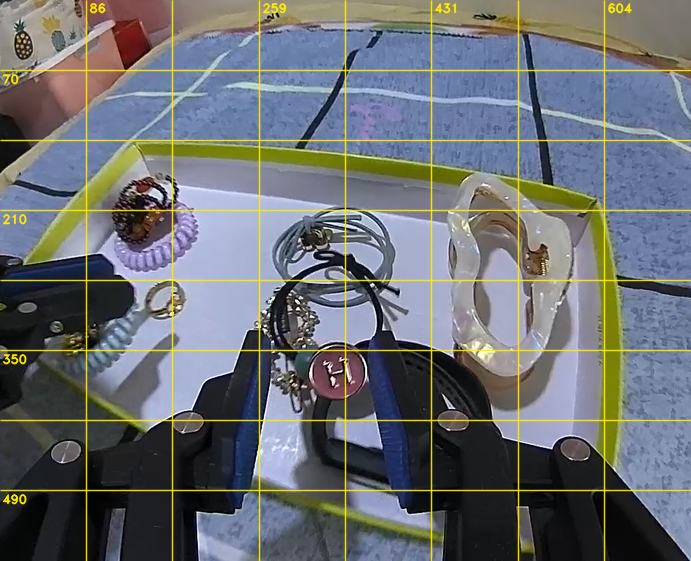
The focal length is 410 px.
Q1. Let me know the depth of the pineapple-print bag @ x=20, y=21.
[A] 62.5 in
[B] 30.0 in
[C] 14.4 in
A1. B

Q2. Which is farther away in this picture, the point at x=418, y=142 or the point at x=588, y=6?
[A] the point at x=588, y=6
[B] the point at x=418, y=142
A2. A

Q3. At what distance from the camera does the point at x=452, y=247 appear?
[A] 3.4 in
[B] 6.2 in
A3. B

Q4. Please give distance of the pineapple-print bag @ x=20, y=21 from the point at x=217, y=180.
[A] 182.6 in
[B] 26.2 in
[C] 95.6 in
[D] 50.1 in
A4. D

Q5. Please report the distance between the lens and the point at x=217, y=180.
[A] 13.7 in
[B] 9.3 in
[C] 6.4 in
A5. B

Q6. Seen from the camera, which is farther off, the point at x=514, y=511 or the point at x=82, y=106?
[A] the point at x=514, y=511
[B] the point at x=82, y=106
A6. B

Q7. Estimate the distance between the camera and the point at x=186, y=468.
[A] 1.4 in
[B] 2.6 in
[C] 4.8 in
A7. B

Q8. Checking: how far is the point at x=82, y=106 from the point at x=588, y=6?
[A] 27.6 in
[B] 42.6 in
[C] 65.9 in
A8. C

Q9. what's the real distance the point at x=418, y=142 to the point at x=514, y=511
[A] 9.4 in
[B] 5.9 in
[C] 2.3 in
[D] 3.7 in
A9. A

